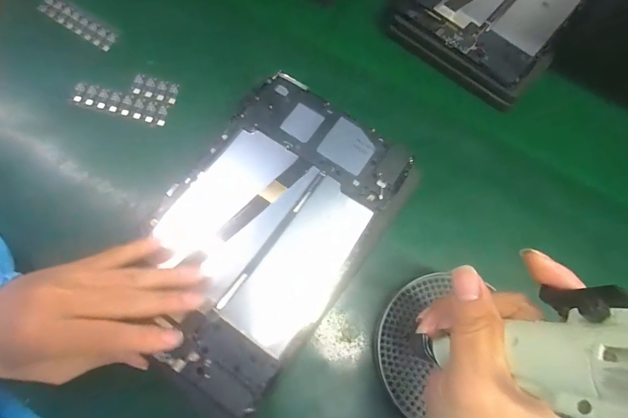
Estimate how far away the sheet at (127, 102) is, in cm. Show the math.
Edges: (78, 83), (172, 107)
Physical size ≈ 9.2 cm
Apparent size = √((172 - 78)² + (107 - 83)²) = 97 px
Focal length ≈ 370 px
Distance = focal length × physical size / apparent size = 370 × 9.2 / 97 = 35.1 cm
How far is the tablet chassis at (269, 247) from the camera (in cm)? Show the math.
Edges: (347, 115), (163, 365)
Physical size ≈ 24.3 cm
Apparent size = √((347 - 163)² + (365 - 115)²) = 310 px
Distance = focal length × physical size / apparent size = 370 × 24.3 / 310 = 29.0 cm
